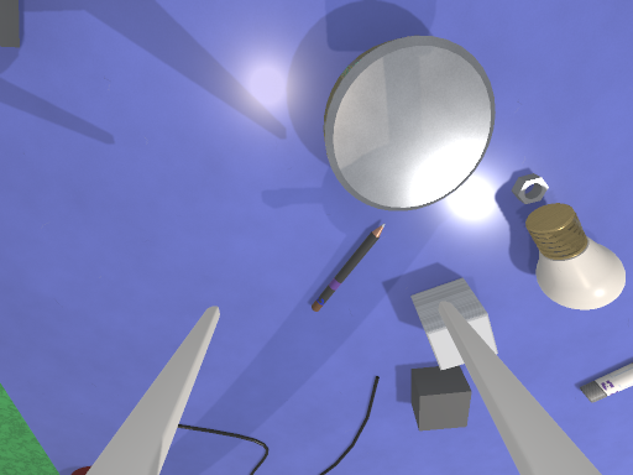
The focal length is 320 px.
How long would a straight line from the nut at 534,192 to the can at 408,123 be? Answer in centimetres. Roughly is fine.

about 11cm

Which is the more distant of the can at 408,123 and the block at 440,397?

the block

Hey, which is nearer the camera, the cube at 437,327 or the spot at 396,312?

the cube at 437,327

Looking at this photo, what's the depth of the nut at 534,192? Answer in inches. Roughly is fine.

about 8in

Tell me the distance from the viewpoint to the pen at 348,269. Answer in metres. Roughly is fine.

about 0.23m

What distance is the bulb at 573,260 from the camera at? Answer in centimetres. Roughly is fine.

about 19cm

